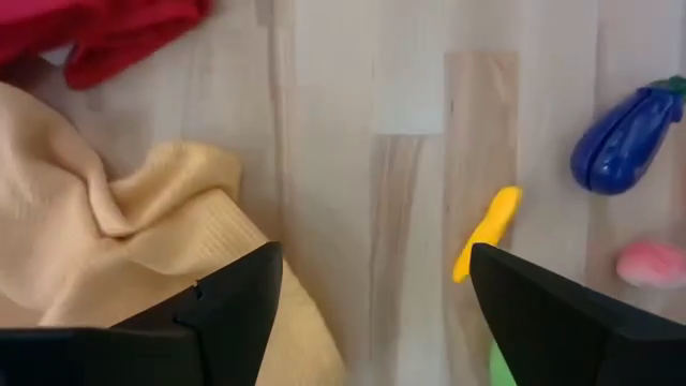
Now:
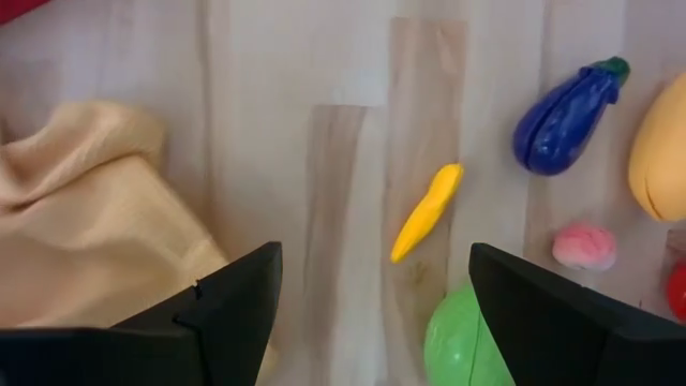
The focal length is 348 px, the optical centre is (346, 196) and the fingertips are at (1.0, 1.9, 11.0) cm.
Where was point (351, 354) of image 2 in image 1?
[415, 369]
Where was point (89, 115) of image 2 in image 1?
[178, 155]
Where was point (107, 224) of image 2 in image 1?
[197, 250]
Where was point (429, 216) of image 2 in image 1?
[489, 238]
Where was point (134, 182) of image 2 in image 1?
[217, 213]
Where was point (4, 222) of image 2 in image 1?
[116, 251]
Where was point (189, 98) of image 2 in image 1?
[262, 135]
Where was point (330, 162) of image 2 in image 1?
[391, 188]
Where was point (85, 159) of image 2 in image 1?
[177, 193]
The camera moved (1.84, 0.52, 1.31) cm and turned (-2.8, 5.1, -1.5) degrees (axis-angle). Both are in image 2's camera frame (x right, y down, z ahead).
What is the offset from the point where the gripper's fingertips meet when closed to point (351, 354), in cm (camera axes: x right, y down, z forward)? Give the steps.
Same point in image 1: (415, 369)
Lens distortion: small
With the camera's turn undone = (415, 369) rotated by (2.8, -5.1, 1.5) degrees = (378, 348)
Parallax in x = 378 - 351 = 27 px
Pixels from centre = 378 - 346 = 32 px
Depth = (focal length * move right - pixels from centre * move ahead) / parallax = (348 * 1.84 - 32 * 1.31) / 27 = (640.32 - 41.92) / 27 = 598.4 / 27 = 22.2 cm
Right of the camera = (x - centre x) * depth / focal length = (351 - 346) * 22.2 / 348 = 0.3 cm
Down from the camera = (y - centre y) * depth / focal length = (354 - 196) * 22.2 / 348 = 10.1 cm
Offset = (right, down, depth) - fingertips = (0.3, 10.1, 22.2) - (1.0, 1.9, 11.0) = (-0.7, 8.2, 11.2) cm
Between the fingers? no
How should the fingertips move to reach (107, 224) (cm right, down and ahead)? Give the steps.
Same point in image 1: (197, 250)
Lens distortion: small
With the camera's turn undone = (197, 250) rotated by (2.8, -5.1, 1.5) degrees = (159, 230)
Parallax in x = 159 - 107 = 52 px
Pixels from centre = 159 - 346 = -187 px
Depth = (focal length * move right - pixels from centre * move ahead) / parallax = (348 * 1.84 - (-187) * 1.31) / 52 = (640.32 - (-244.97)) / 52 = 885.29 / 52 = 17.0 cm
Right of the camera = (x - centre x) * depth / focal length = (107 - 346) * 17.0 / 348 = -11.7 cm
Down from the camera = (y - centre y) * depth / focal length = (224 - 196) * 17.0 / 348 = 1.4 cm
Offset = (right, down, depth) - fingertips = (-11.7, 1.4, 17.0) - (1.0, 1.9, 11.0) = (-12.7, -0.5, 6.0) cm
Between the fingers? no
